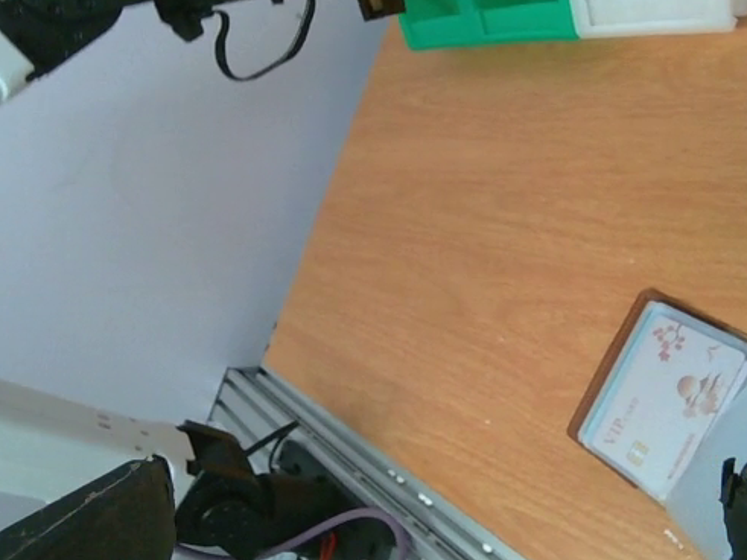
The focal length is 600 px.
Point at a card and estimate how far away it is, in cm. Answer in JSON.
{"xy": [676, 379], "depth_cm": 32.4}
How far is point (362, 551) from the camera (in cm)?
47.0
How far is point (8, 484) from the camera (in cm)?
35.7
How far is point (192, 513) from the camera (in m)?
0.42
